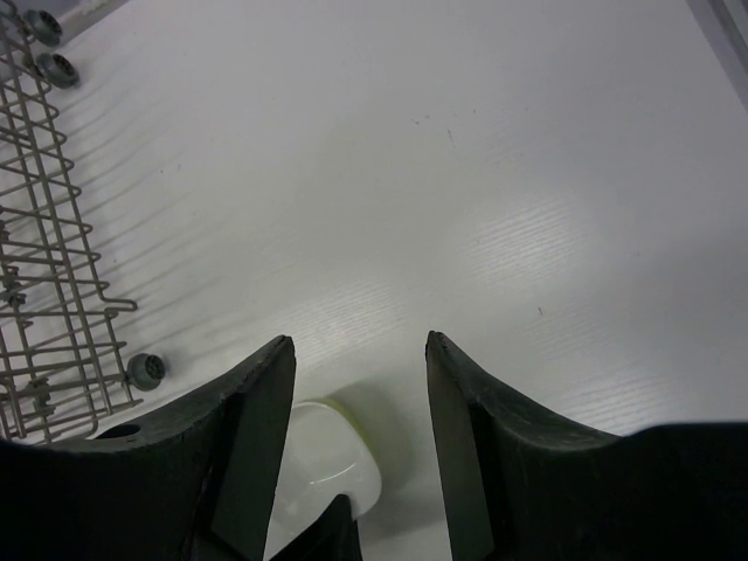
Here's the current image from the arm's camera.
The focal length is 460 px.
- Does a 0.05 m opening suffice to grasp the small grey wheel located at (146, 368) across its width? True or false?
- True
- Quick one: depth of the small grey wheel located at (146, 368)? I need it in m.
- 0.418 m
